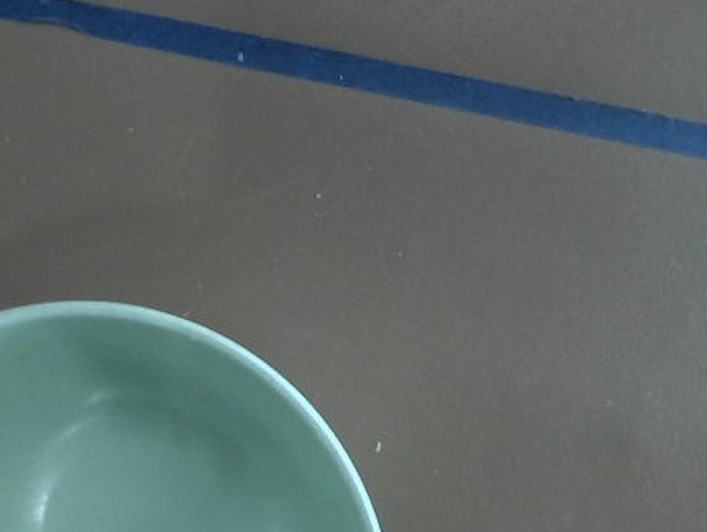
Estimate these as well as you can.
Query: what is distance of the surface at 38,394 to the camera
Measure in cm.
Result: 19.6
Query: Depth estimate for the surface at 337,258, please. Measure in cm.
Result: 21.9
Query: What distance is the surface at 132,363 from the camera at (cm)?
Result: 19.6
Query: From the viewpoint of this shot, is the surface at 337,240 under 50 cm away?
Result: Yes
Query: For the log: distance between the surface at 38,394 and the surface at 337,258 (cm)?
Result: 8.8
